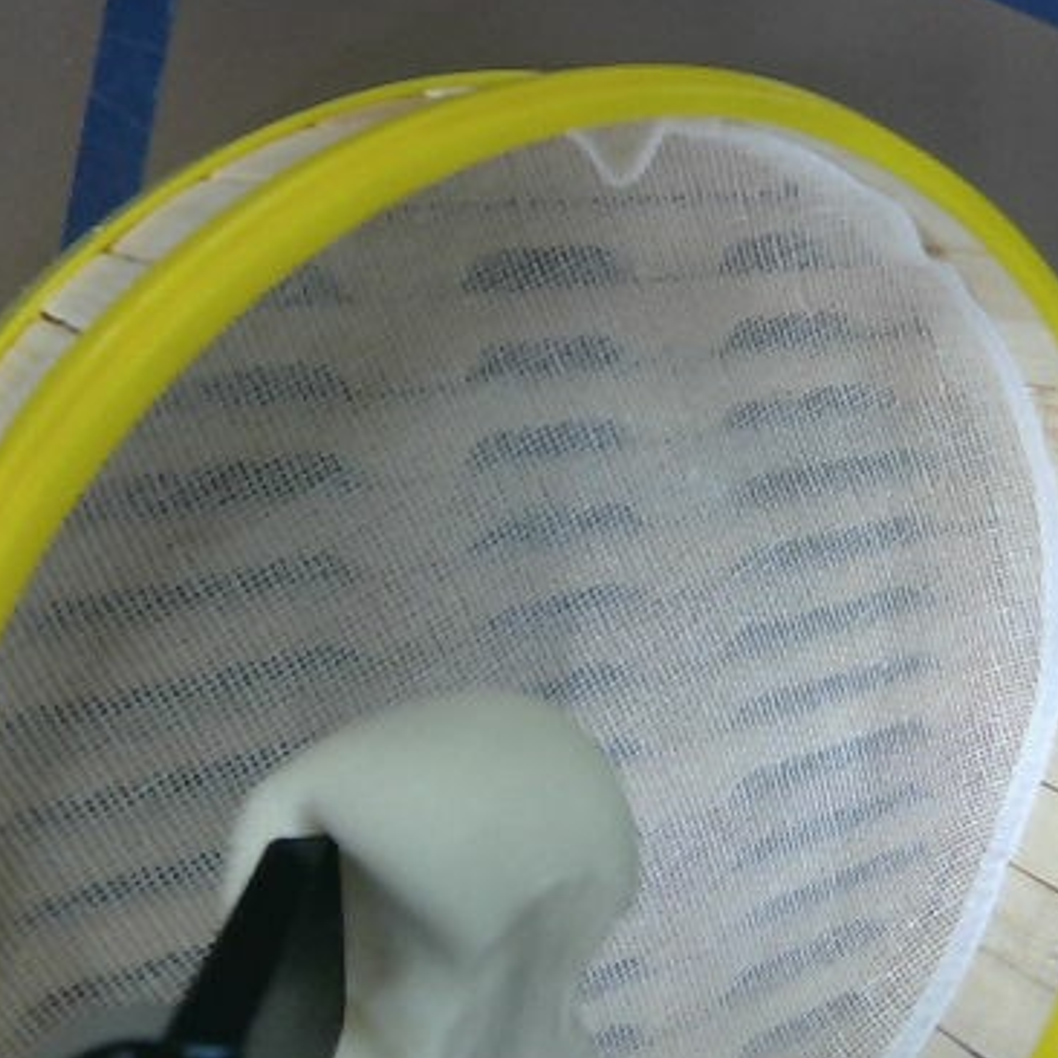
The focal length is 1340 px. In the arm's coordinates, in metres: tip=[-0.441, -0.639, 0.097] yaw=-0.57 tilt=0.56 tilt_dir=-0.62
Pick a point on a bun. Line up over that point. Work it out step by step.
Bun: pixel (455, 859)
Spot straight below the gripper: (573, 760)
Error right in the image ~ -0.024 m
Error up in the image ~ -0.003 m
Image right, in the arm's axes = (cos(yaw), sin(yaw)) = (cos(-0.57), sin(-0.57)) = (0.842, -0.540)
Image up, in the arm's axes = (-sin(yaw), cos(yaw)) = (0.540, 0.842)
Move = error right * image right + error up * image up = -0.024 * (0.842, -0.540) + (-0.003) * (0.540, 0.842) = (-0.022, 0.010) m
Target = tip + move = (-0.441, -0.639) + (-0.022, 0.010) = (-0.463, -0.629) m
Length of the move = sqrt((-0.022)**2 + 0.010**2) = 0.024 m
Already lined up (within 0.02 m)? 0.024 >= 0.02, so no
